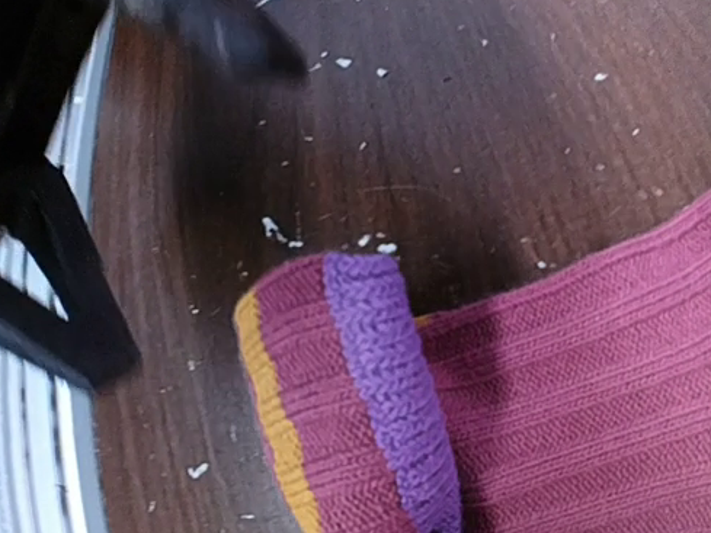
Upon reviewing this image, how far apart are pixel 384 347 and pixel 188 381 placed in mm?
88

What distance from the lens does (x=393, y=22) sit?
14.3cm

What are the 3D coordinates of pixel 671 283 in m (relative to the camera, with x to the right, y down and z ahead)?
(0.065, 0.003, 0.087)

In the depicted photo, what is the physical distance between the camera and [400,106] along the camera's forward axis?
0.437ft

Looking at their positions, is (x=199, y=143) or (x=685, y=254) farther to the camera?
(x=199, y=143)

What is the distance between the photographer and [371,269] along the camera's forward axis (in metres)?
0.08

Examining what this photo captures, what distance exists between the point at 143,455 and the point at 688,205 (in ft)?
0.56

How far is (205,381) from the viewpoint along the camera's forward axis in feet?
0.45

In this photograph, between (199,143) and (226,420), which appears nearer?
(226,420)

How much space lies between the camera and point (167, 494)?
13.4 cm

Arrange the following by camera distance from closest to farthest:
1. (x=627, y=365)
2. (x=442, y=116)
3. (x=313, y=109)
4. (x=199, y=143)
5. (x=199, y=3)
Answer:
(x=199, y=3), (x=627, y=365), (x=442, y=116), (x=313, y=109), (x=199, y=143)

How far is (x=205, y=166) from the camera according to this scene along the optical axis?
16.2cm

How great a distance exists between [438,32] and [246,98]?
6.9cm

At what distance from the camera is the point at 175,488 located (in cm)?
13.4

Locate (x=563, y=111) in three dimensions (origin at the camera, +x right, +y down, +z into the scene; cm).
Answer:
(5.1, -3.9, 11.2)

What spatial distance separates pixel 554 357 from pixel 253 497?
8.6 centimetres

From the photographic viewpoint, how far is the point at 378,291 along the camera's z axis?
0.257ft

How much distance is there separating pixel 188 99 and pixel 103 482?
0.482 feet

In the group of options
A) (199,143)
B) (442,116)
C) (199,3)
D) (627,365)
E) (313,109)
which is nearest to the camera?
(199,3)

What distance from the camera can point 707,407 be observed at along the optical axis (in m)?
0.08

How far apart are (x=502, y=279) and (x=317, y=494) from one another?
62 mm

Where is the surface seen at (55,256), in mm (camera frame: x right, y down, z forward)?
(-67, -3, 97)
